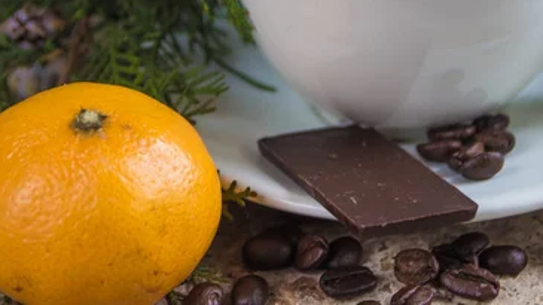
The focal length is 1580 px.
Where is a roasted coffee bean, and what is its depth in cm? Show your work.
Location: (347, 281)
Opposite edges: (319, 284), (375, 278)
Size in the image = √((375 - 319)² + (284 - 278)²) = 56 px
Actual size ≈ 1.4 cm
Distance = focal length × actual size / size in the image = 1580 × 1.4 / 56 = 39.5 cm
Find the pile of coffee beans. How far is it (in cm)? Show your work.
Location: (470, 146)
Opposite edges: (418, 151), (515, 142)
Size in the image = √((515 - 418)² + (151 - 142)²) = 97 px
Actual size ≈ 2.5 cm
Distance = focal length × actual size / size in the image = 1580 × 2.5 / 97 = 40.7 cm
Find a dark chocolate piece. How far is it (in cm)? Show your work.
Location: (368, 180)
Opposite edges: (259, 140), (472, 217)
Size in the image = √((472 - 259)² + (217 - 140)²) = 226 px
Actual size ≈ 5.6 cm
Distance = focal length × actual size / size in the image = 1580 × 5.6 / 226 = 39.2 cm
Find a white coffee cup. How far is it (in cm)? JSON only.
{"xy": [439, 20], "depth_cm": 39.0}
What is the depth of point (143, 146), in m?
0.363
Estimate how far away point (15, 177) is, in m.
0.356
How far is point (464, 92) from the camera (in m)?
0.411
